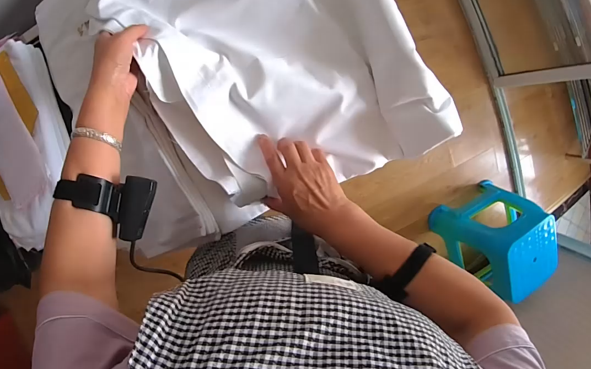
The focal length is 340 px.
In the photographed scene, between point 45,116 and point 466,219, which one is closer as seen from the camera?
point 45,116

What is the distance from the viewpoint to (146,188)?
329mm

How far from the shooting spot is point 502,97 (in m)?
1.41

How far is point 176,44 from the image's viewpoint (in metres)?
0.40

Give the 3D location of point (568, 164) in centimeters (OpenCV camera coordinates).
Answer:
(168.7, -7.9, 158.2)

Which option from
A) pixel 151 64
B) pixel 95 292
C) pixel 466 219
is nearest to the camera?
pixel 95 292

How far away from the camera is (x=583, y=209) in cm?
168.1

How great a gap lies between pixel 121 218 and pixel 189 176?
180 mm

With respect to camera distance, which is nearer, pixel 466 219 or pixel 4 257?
pixel 4 257

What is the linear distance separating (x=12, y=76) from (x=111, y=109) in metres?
0.30

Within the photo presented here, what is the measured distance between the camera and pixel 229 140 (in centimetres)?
45.4

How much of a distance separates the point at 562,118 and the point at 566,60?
0.34m

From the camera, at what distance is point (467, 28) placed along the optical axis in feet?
4.45

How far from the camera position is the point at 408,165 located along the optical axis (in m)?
1.40

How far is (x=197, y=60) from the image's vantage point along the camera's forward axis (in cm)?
41.0

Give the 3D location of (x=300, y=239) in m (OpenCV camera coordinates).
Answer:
(0.007, 0.079, 0.478)

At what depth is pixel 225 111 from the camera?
1.437ft

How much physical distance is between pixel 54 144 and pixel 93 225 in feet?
0.89

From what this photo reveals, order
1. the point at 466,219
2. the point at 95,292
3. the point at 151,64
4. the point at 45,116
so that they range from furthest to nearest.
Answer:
the point at 466,219 > the point at 45,116 > the point at 151,64 > the point at 95,292

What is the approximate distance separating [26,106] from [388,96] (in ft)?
1.95

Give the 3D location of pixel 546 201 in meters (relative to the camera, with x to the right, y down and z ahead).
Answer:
(1.605, 0.144, 1.727)

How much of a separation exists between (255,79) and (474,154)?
1.39 m

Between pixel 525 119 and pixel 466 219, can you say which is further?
pixel 525 119
